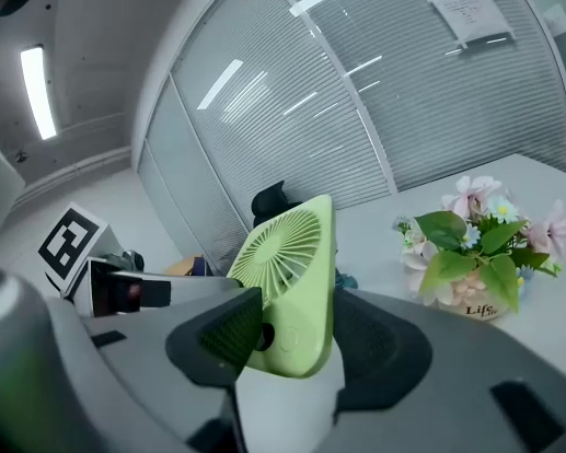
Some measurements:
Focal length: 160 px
farther from lens, pixel (151, 154) or the fan at pixel (289, 264) = pixel (151, 154)
farther from lens, pixel (313, 338) or pixel (303, 64) = pixel (303, 64)
farther from lens, pixel (140, 232) or pixel (243, 138) = pixel (140, 232)
farther from lens, pixel (163, 211) or pixel (212, 217) = pixel (163, 211)
3D dist pixel (303, 64) to pixel (313, 338) = 1.0 m
